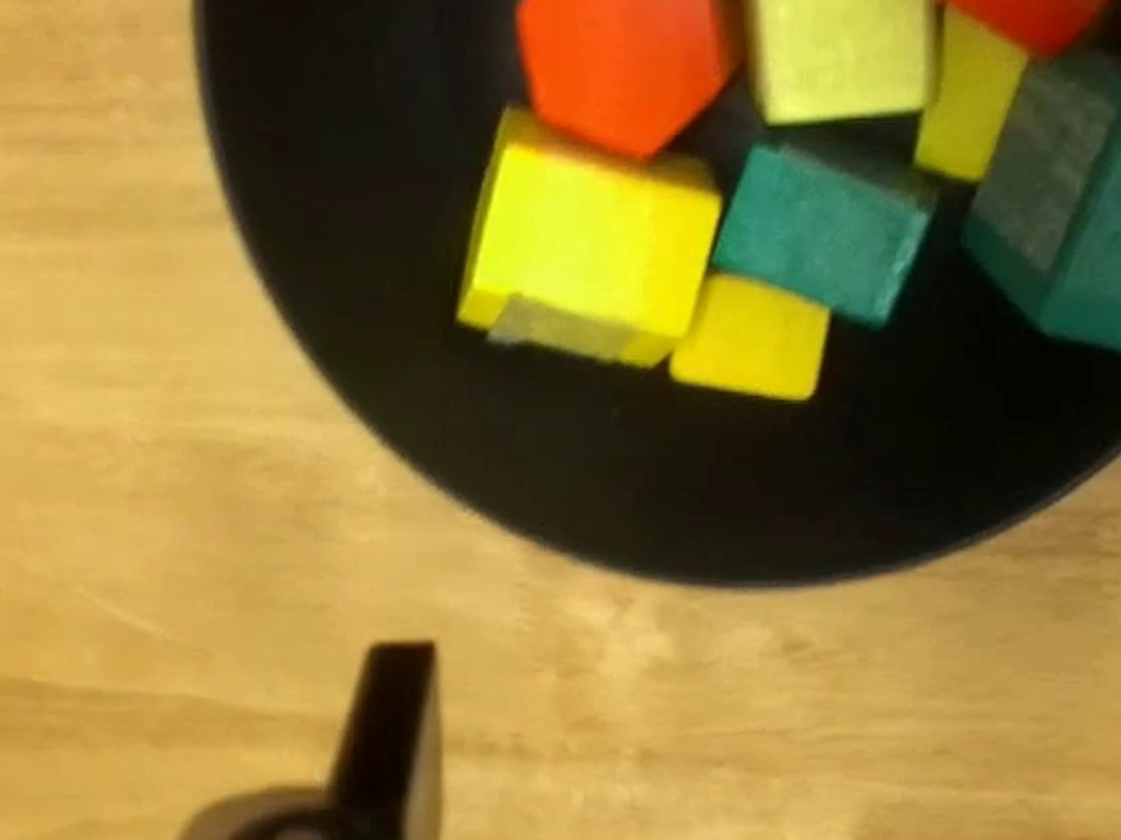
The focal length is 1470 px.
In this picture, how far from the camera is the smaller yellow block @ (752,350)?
27.8 centimetres
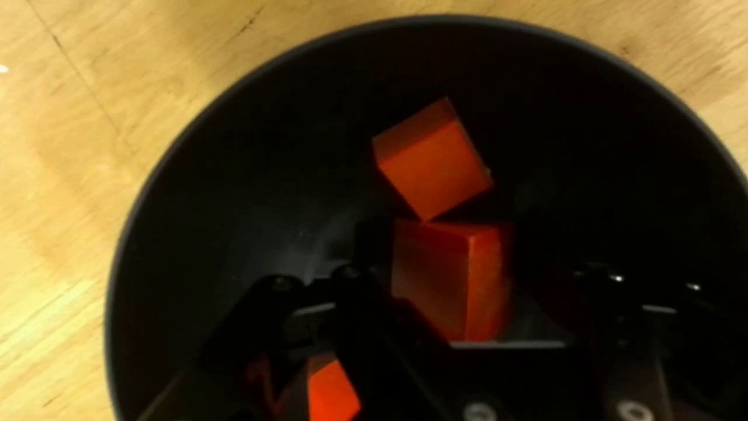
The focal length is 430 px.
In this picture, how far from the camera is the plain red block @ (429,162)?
14.1 centimetres
